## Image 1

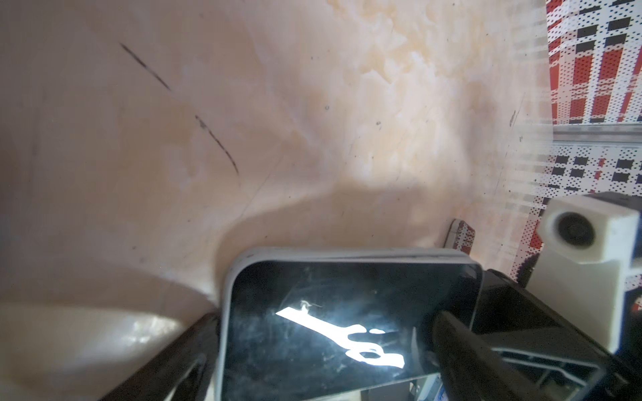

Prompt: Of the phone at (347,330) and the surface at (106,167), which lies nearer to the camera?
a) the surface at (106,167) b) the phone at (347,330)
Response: a)

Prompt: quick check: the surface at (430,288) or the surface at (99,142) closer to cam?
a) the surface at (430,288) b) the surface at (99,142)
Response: b)

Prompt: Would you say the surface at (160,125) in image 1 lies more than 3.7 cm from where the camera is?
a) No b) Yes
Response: b)

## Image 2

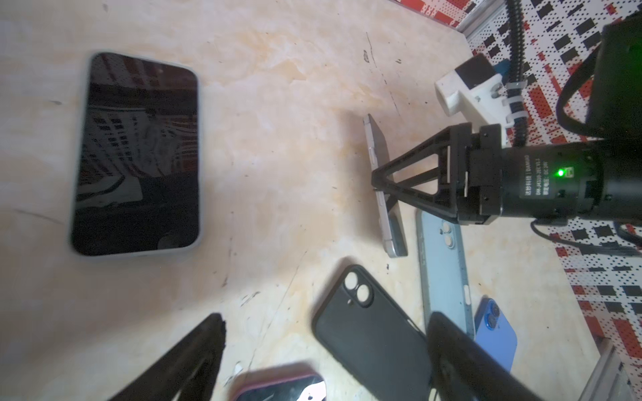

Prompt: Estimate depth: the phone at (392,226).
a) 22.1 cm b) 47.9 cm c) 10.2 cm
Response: a)

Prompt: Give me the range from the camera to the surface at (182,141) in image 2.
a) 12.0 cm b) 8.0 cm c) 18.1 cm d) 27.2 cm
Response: c)

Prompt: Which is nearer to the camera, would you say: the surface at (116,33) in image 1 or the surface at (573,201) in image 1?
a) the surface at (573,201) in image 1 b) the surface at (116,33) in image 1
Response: b)

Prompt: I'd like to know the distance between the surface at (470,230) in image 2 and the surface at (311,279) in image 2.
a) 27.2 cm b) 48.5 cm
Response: a)

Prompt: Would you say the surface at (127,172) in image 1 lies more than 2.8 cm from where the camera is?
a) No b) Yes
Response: b)

